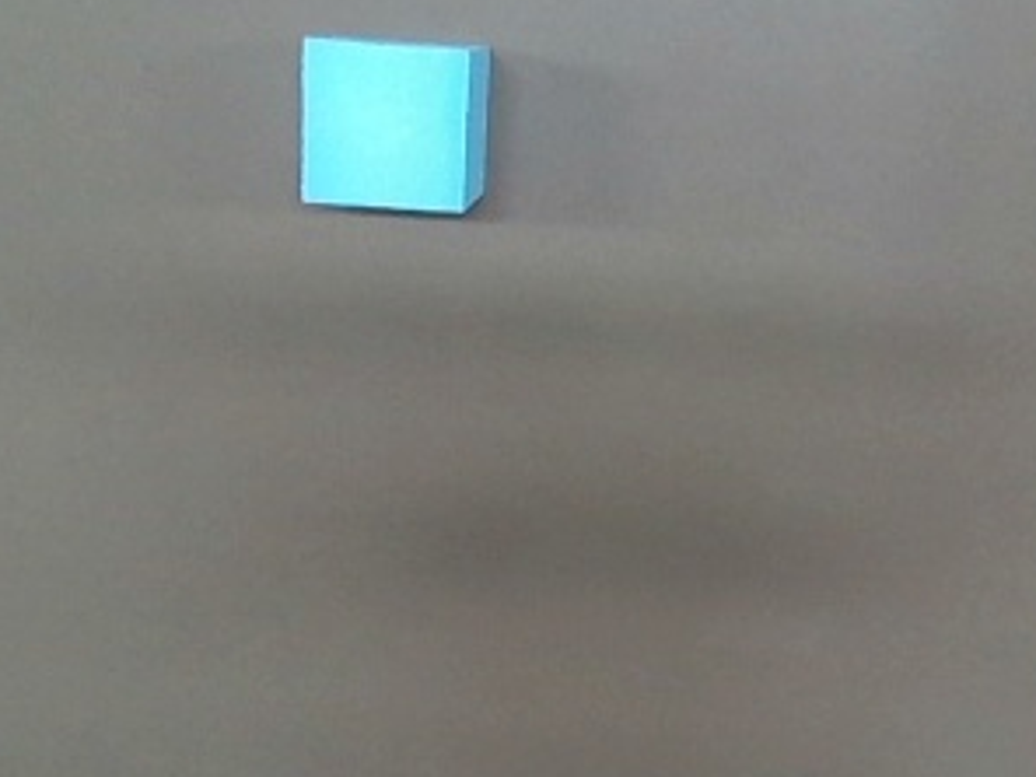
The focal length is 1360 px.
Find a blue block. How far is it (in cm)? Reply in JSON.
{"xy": [386, 110], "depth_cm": 49.6}
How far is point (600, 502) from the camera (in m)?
0.600
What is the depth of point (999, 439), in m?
0.592
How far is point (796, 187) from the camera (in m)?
0.565
